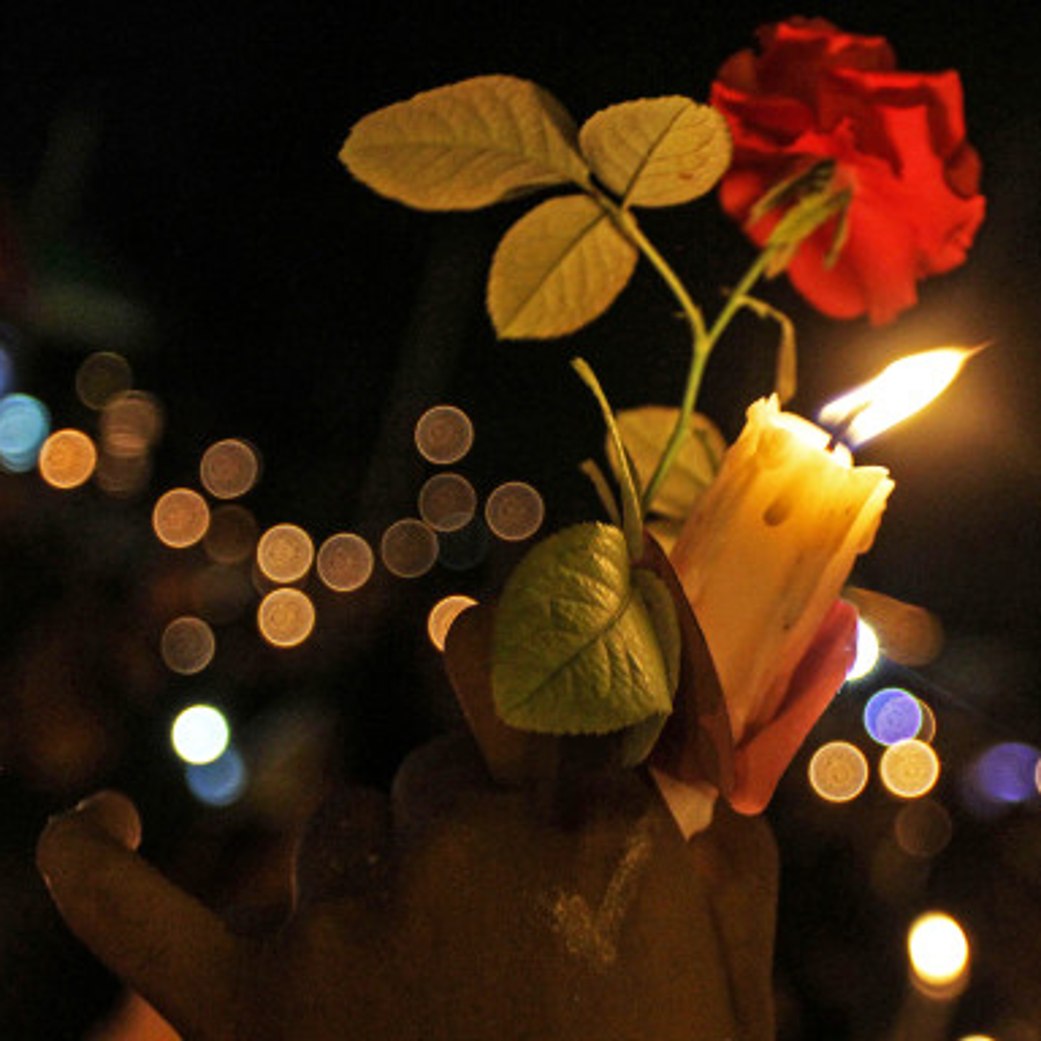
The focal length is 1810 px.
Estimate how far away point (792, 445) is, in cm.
45.3
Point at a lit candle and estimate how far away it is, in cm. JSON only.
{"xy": [787, 546], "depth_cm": 44.9}
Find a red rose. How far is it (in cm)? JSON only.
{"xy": [866, 155], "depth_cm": 49.8}
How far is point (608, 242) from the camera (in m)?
0.480
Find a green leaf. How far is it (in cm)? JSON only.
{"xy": [467, 145], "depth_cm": 45.3}
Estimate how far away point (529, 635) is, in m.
0.407
